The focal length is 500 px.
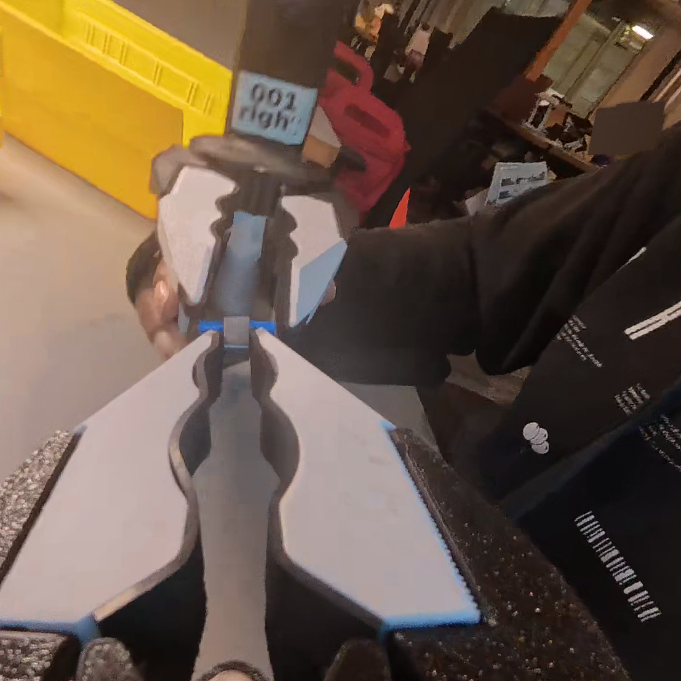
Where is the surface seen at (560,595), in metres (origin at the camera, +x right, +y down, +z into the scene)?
(0.029, 0.035, 0.071)

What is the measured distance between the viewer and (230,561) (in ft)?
0.734

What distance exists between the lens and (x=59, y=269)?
1.053 feet

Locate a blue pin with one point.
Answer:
(263, 328)

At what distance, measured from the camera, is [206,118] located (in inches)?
22.61

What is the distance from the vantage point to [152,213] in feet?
1.418

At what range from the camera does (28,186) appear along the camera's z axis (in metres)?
0.381

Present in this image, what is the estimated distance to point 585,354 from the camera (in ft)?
1.026

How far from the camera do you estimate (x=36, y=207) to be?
0.363m

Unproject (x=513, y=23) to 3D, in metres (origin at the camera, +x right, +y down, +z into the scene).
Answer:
(0.331, -0.643, 1.183)

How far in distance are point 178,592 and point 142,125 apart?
1.347 ft

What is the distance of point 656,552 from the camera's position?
0.774 feet
